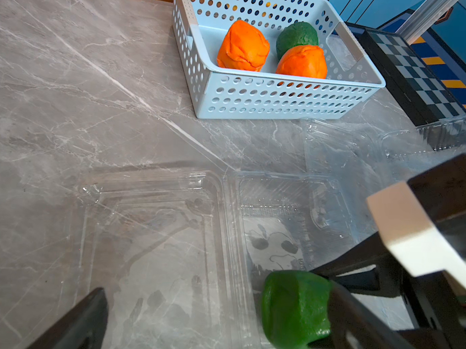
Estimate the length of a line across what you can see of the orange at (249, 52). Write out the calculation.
Actual span: about 6.6 cm
Opposite edges: (223, 40), (265, 59)
Span in pixels = sqrt((265 - 223)^2 + (59 - 40)^2) = 46 px
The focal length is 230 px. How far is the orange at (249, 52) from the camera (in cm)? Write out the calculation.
Distance = focal length * actual span / span in pixels = 230 * 6.6 / 46 = 33.0 cm
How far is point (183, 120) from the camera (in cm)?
28.8
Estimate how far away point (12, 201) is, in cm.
18.9
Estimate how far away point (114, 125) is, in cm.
25.2
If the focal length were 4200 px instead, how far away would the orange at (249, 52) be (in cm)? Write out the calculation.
Distance = focal length * actual span / span in pixels = 4200 * 6.6 / 46 = 602.6 cm
